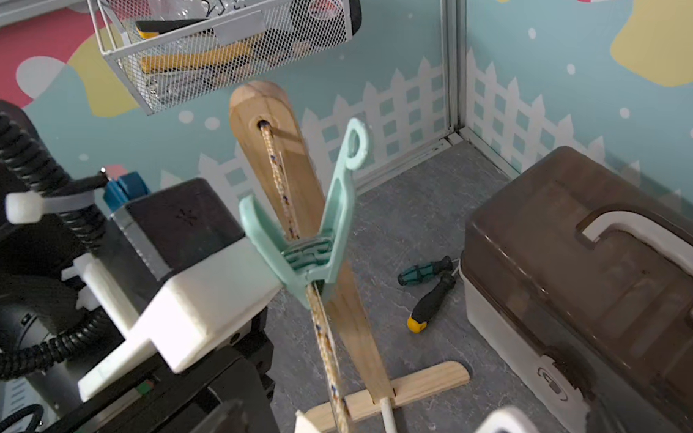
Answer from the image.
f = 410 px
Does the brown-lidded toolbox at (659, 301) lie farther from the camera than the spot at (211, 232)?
Yep
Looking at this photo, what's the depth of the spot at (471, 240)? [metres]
0.431 metres
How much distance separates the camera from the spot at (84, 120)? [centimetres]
59.1 centimetres
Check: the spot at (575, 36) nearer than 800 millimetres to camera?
Yep
